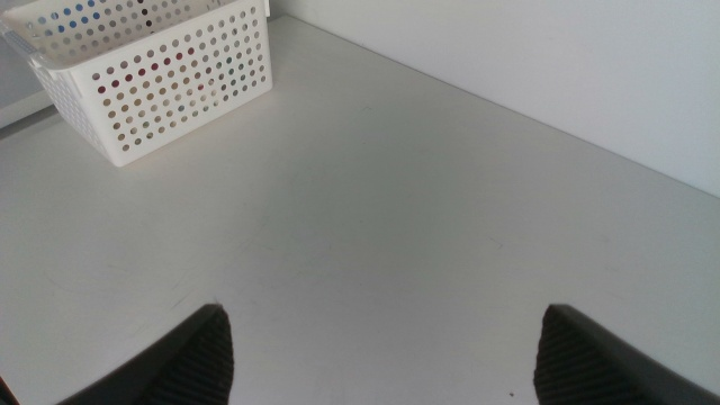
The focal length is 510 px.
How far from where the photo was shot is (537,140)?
0.634 meters

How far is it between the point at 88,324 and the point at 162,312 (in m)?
0.065

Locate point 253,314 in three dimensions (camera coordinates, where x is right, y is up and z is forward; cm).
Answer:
(-9.7, -10.3, 46.6)

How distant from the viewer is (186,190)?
22.87 inches

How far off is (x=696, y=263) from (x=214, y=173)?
0.517 metres

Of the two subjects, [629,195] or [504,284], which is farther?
[629,195]

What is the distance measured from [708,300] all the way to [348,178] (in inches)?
14.68

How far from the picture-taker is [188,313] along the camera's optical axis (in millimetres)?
468

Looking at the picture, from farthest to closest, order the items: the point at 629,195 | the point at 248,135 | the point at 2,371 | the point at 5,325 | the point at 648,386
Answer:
the point at 248,135 > the point at 629,195 > the point at 5,325 > the point at 2,371 > the point at 648,386

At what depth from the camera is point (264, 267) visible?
50.3 cm

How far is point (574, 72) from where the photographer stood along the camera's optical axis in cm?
58.4

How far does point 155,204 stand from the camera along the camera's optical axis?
1.862ft

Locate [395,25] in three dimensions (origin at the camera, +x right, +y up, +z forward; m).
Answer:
(0.050, 0.250, 0.723)

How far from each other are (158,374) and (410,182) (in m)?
0.509

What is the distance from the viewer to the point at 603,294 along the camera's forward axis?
0.474 meters

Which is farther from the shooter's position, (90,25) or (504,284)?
(90,25)

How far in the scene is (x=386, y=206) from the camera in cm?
55.7

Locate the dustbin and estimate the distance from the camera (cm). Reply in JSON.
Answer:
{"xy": [169, 73], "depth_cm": 57.4}
